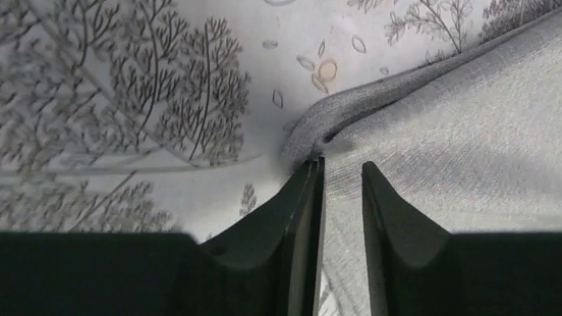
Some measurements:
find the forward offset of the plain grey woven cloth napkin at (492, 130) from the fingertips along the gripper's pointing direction about 53 millimetres
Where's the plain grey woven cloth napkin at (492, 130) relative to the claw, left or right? right
